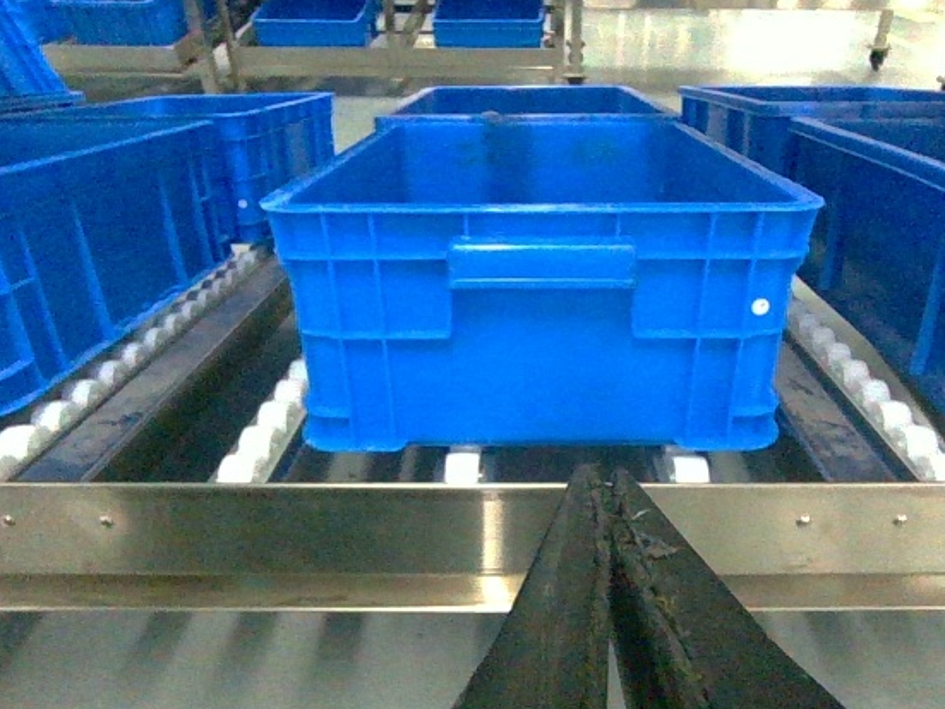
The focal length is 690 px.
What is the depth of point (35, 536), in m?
0.41
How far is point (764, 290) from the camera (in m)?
0.40
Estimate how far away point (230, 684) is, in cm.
72.9
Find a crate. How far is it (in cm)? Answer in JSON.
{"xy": [532, 278], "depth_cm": 37.7}
